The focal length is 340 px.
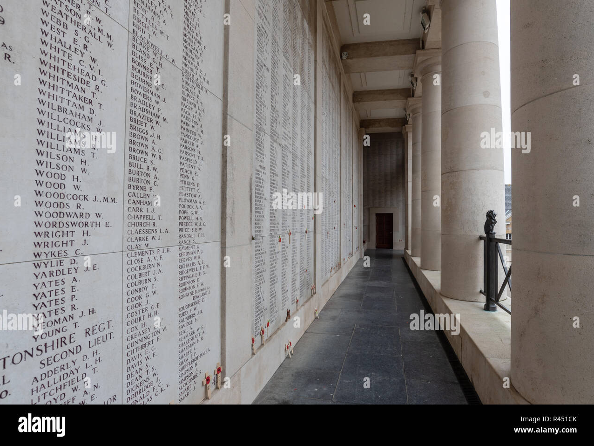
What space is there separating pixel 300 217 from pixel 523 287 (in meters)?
3.90

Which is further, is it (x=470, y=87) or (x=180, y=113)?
(x=470, y=87)

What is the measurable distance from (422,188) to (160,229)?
1006cm

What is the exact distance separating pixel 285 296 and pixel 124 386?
3293 mm

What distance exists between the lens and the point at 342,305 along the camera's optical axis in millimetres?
8053

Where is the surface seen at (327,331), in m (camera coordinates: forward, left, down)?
(6.11, -0.56, 1.96)

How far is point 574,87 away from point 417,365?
3686 millimetres

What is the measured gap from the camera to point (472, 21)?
5933 mm

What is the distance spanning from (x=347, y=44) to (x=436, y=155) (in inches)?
207

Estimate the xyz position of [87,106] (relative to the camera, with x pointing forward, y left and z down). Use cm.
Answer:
(162, 100, -56)

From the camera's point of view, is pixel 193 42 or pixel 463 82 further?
pixel 463 82

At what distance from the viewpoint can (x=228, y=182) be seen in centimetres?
302

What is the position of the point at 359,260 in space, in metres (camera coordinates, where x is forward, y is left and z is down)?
(17.82, -3.28, 1.99)

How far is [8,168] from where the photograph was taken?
50.0 inches

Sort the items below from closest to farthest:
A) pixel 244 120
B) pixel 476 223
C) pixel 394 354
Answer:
pixel 244 120, pixel 394 354, pixel 476 223

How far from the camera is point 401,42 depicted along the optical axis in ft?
38.4

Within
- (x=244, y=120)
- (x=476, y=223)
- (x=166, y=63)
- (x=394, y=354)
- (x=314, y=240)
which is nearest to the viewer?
(x=166, y=63)

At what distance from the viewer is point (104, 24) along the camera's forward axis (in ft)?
5.64

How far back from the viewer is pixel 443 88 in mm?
6457

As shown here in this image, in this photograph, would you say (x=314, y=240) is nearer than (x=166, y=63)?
No

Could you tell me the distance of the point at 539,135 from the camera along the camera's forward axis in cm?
232

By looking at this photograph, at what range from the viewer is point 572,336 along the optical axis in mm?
2093

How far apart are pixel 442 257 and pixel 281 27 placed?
4.88 metres
